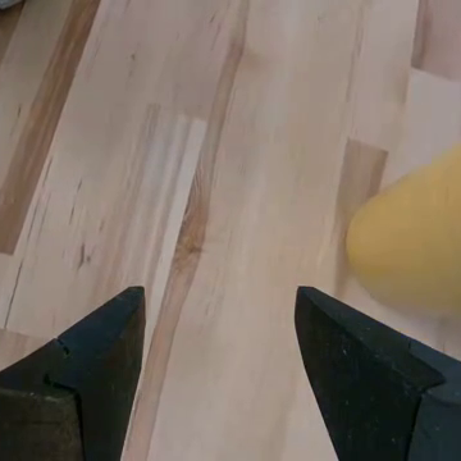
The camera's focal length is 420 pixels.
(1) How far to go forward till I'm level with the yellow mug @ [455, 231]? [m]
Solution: 0.063
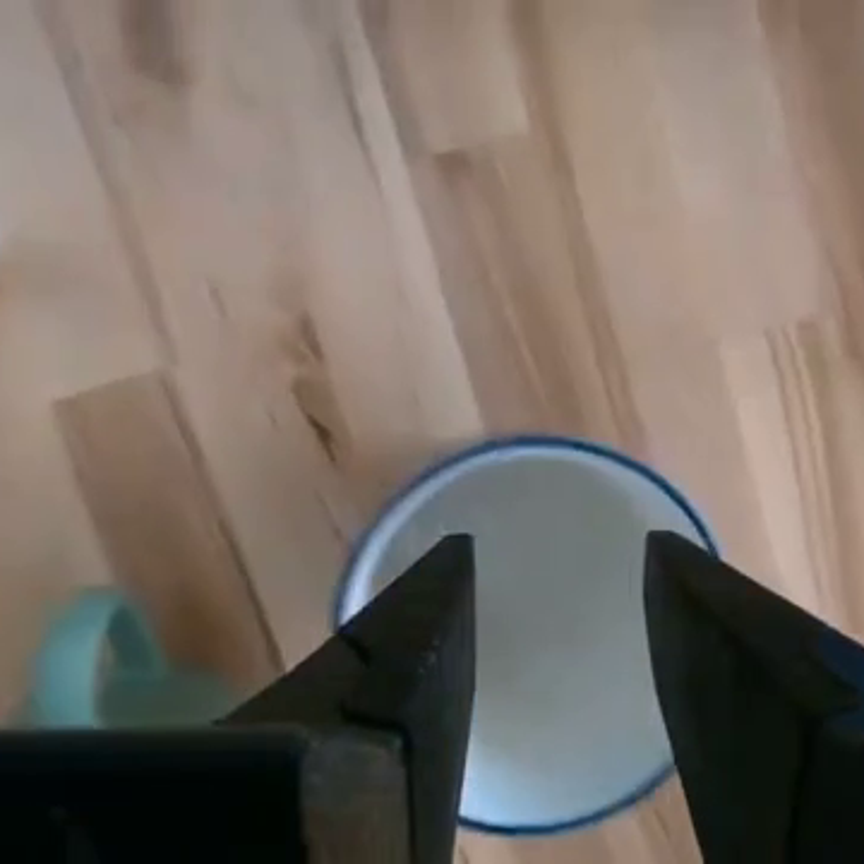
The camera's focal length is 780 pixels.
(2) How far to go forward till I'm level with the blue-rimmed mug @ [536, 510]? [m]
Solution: 0.051
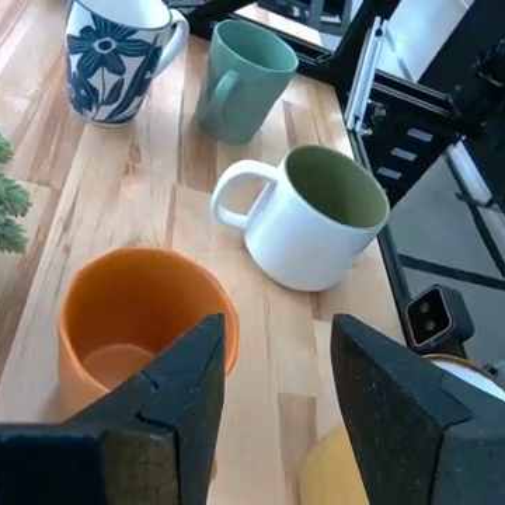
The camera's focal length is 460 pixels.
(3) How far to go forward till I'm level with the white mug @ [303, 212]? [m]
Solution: 0.233
